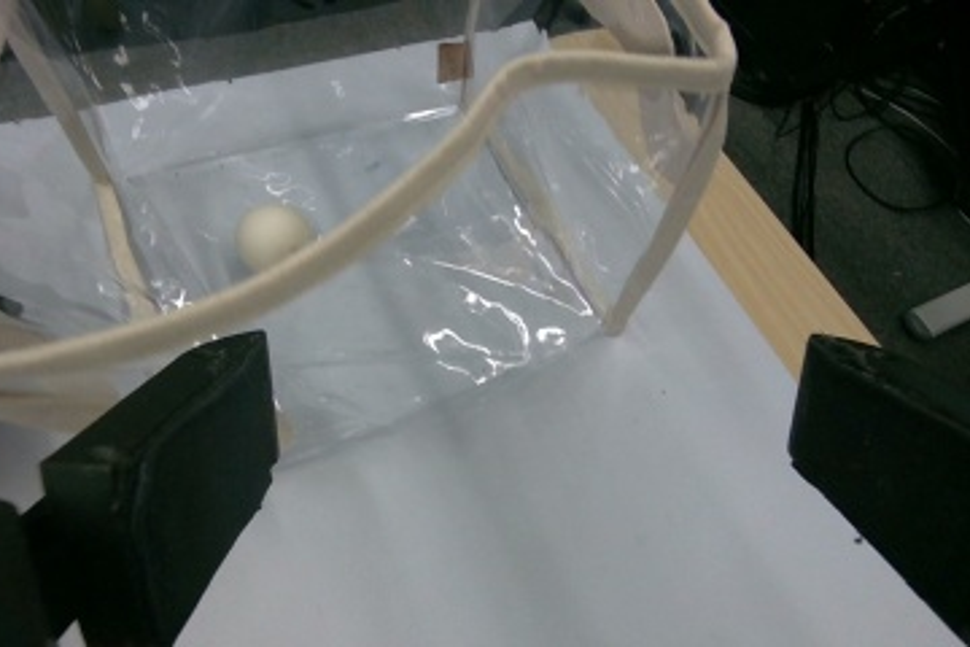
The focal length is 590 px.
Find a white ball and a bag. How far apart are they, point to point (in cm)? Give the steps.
White ball: pixel (276, 233), depth: about 34.7 cm
Bag: pixel (483, 203), depth: about 38.5 cm
Offset in the image plane: about 12.6 cm
Depth offset = 38.5 - 34.7 = 3.8 cm
Straight-line distance = sqrt(offset in the image plane^2 + depth offset^2) = sqrt(12.6^2 + 3.8^2) = 13.2 cm
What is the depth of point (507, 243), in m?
0.372
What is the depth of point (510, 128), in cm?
42.0
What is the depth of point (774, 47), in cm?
139.4
